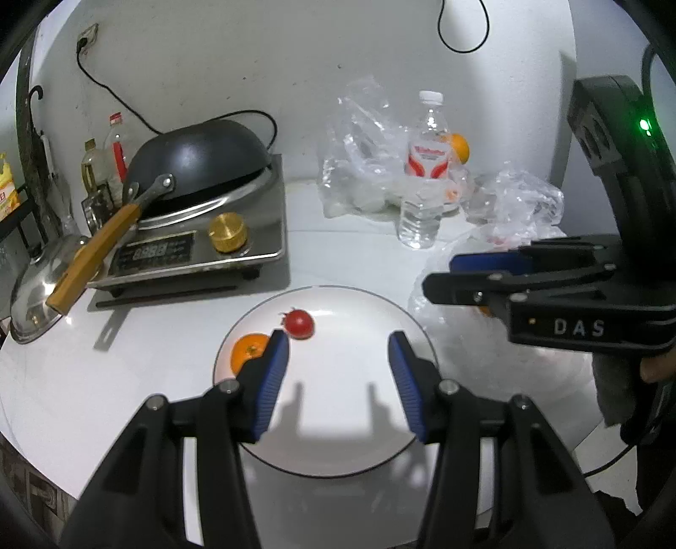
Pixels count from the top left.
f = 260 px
**Which horizontal direction does the white plate at pixel (359, 321) take toward the induction cooker in this image, right or left? Format: JSON**
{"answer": "left"}

**Is the red cherry tomato at pixel (299, 323) too big across to fit between gripper fingers set to 0.6 inches? Format: JSON**
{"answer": true}

**From the red cherry tomato at pixel (299, 323) to the induction cooker at pixel (203, 249): what is the 3D move in camera-relative left/right, up/down and forward/back? I need it in inches. Use signs: + is left and up and forward. Format: JSON**
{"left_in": 4.3, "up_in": 2.7, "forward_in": 1.0}

